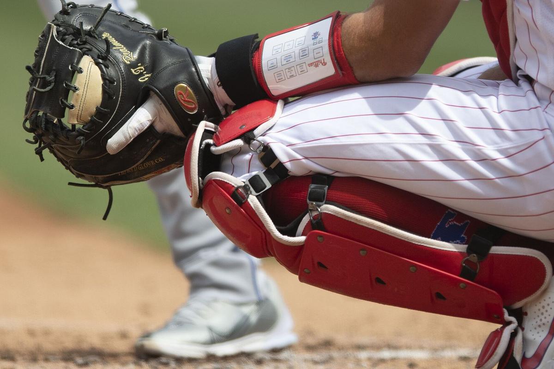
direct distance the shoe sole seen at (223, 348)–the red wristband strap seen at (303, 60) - 0.655m
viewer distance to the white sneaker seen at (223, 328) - 1.653m
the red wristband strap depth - 1.196m
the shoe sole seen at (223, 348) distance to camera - 1.648m
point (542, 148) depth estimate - 1.108m
